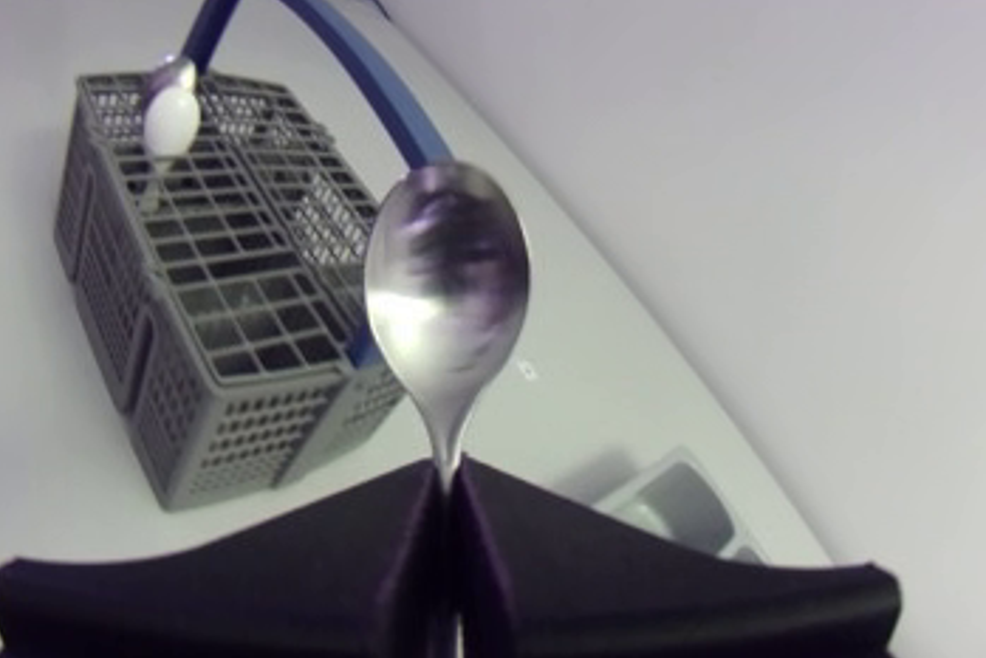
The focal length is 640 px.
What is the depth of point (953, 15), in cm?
45.4
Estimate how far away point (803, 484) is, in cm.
62.6
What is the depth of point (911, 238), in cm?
52.8
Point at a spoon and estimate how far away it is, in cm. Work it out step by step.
Pixel: (444, 247)
Opposite edges: (371, 327), (521, 327)
Apparent size = 521 - 371 = 150 px
Actual size ≈ 2.3 cm
Depth = focal length * actual size / apparent size = 640 * 2.3 / 150 = 9.8 cm
